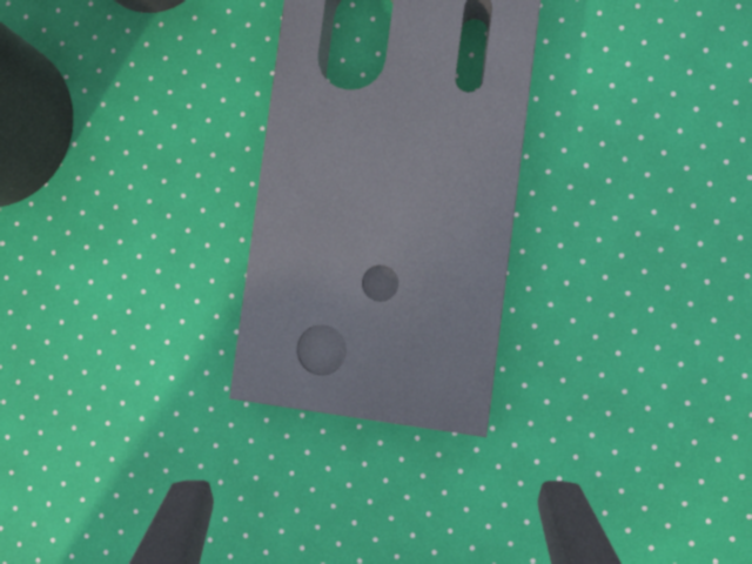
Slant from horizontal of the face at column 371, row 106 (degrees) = 0
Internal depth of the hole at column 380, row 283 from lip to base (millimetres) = 5
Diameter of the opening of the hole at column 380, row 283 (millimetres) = 14
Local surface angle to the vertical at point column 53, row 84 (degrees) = 3
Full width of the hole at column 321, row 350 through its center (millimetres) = 20
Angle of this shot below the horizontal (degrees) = 84
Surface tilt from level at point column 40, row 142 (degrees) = 87
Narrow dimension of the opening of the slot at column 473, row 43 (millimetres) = 11
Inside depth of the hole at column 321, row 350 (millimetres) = 4
